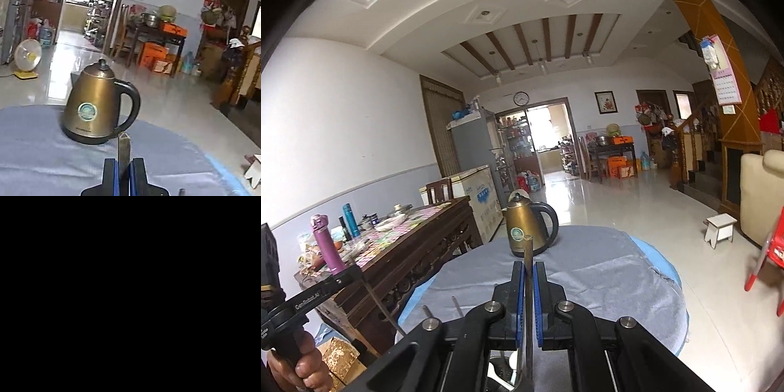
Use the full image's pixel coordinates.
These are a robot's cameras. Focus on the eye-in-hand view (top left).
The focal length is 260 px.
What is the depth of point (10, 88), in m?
2.40
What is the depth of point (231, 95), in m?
3.31
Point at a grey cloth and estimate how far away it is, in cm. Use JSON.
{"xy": [19, 168], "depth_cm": 54.9}
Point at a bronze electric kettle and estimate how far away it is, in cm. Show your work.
Position in the image: (97, 107)
Edges: (68, 137), (119, 79)
Size in pixels = √((119 − 68)² + (137 − 79)²) = 77 px
Actual size ≈ 22.0 cm
Distance from the camera = focal length × actual size / size in pixels = 260 × 22.0 / 77 = 74.3 cm
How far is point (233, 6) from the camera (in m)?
4.97
